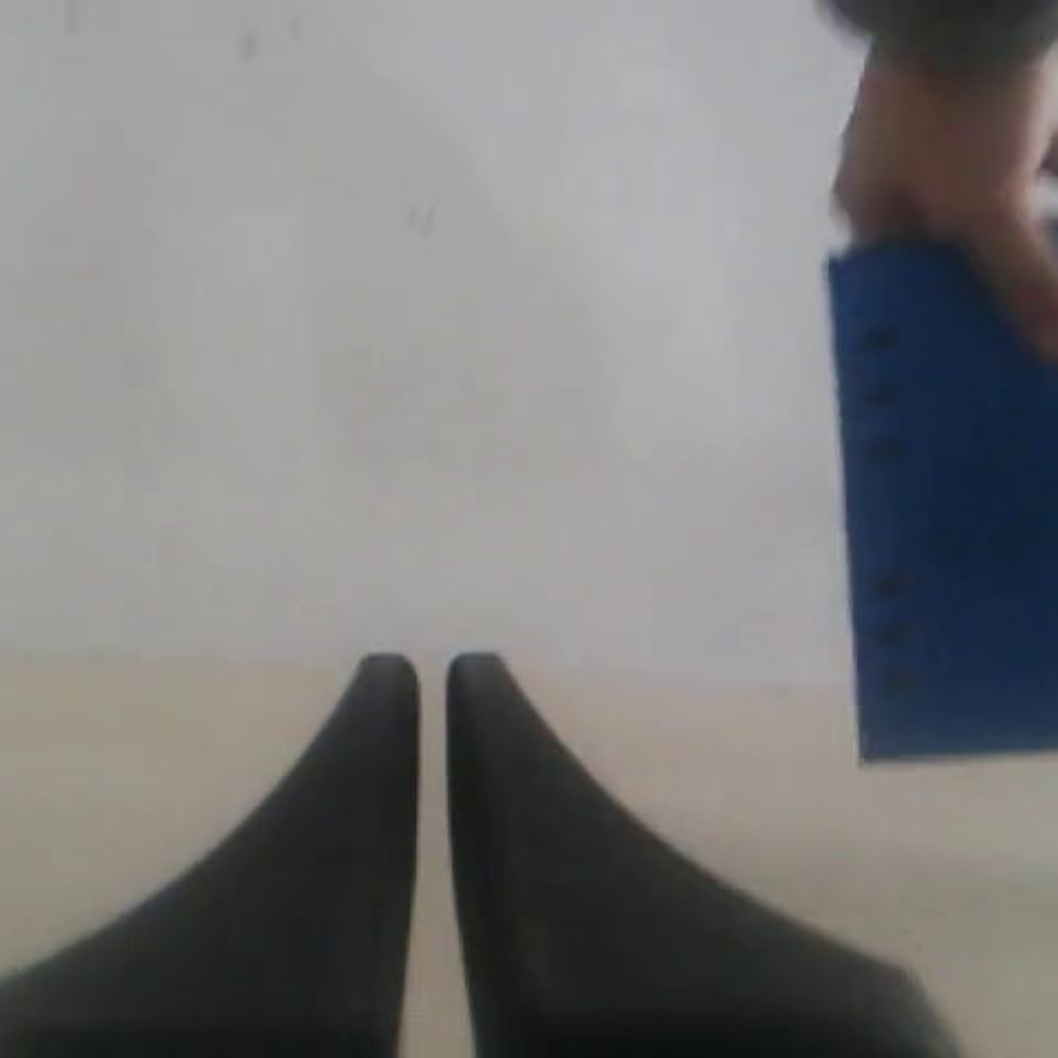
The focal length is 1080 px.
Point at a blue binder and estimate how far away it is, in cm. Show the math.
Position in the image: (992, 463)
Edge pixels: (990, 303), (1017, 749)
Apparent span = sqrt((1017 - 990)**2 + (749 - 303)**2) = 447 px
Real span ~ 14.3 cm
Depth = focal length * real span / apparent span = 1080 * 14.3 / 447 = 34.6 cm
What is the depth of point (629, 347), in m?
0.67
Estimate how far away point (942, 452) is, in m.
0.34
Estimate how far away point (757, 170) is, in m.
0.65
